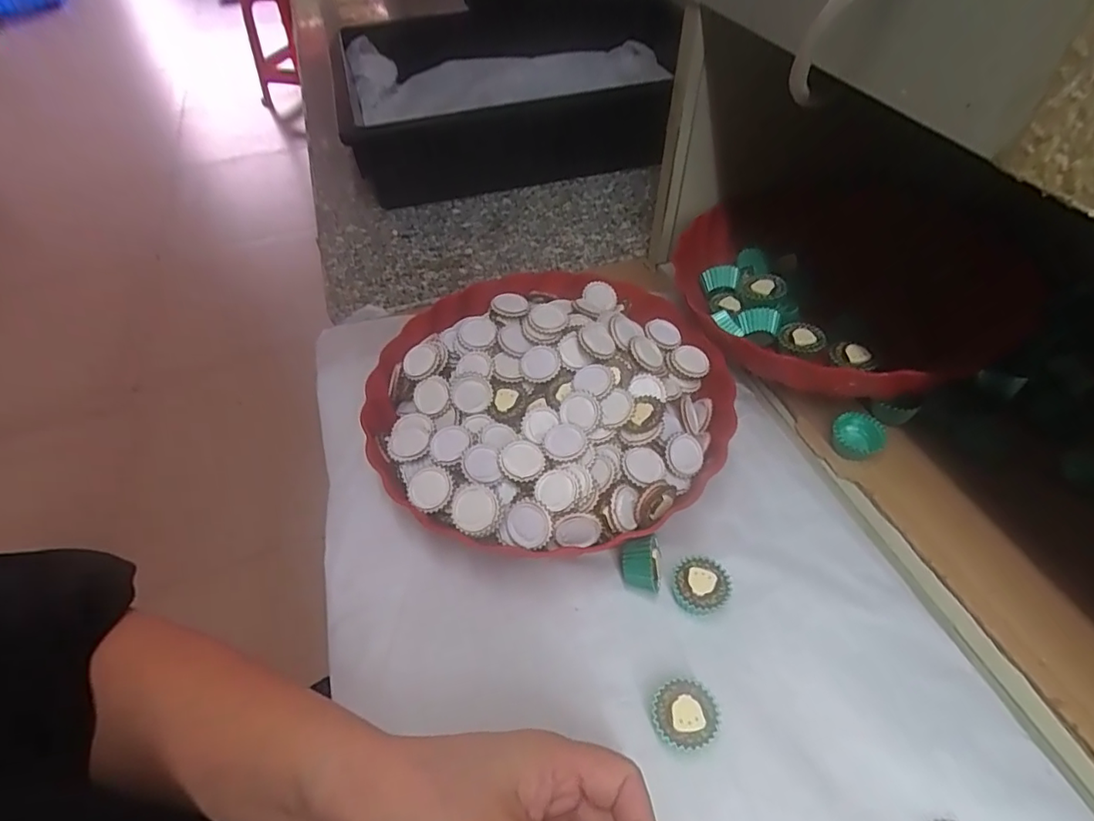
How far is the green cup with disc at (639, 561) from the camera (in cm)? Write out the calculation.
Endpoints: (650, 535), (650, 593)
Physical size ~ 3.4 cm
Size in the image = 593 - 535 = 58 px
Focal length ~ 560 px
Depth = focal length * physical size / size in the image = 560 * 3.4 / 58 = 32.8 cm
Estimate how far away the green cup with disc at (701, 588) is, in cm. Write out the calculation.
Endpoints: (671, 585), (731, 585)
Physical size ~ 3.5 cm
Size in the image = 731 - 671 = 60 px
Depth = focal length * physical size / size in the image = 560 * 3.5 / 60 = 32.7 cm
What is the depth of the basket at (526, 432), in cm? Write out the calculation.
Endpoints: (360, 413), (736, 413)
Physical size ~ 26.2 cm
Size in the image = 736 - 360 = 376 px
Depth = focal length * physical size / size in the image = 560 * 26.2 / 376 = 39.0 cm
